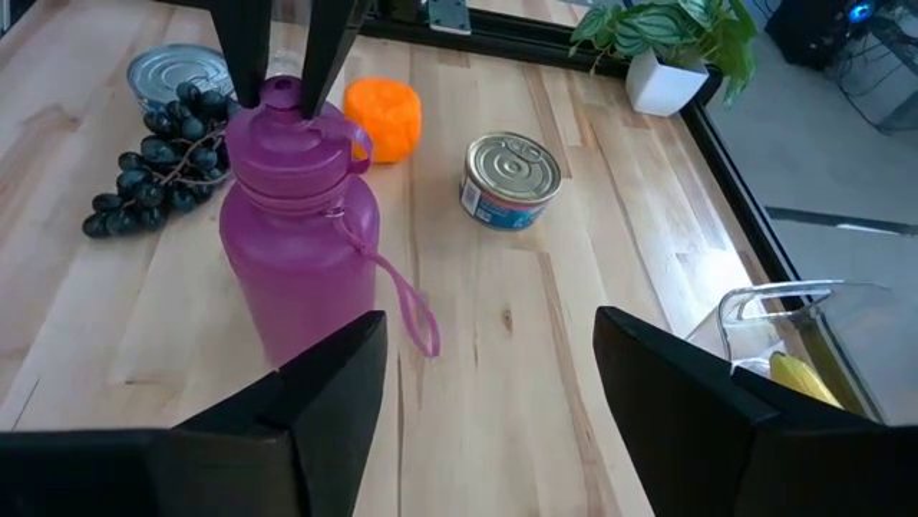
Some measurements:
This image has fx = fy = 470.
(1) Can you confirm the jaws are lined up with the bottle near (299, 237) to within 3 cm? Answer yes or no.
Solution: no
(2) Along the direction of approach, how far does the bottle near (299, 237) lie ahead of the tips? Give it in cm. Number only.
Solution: 8.9
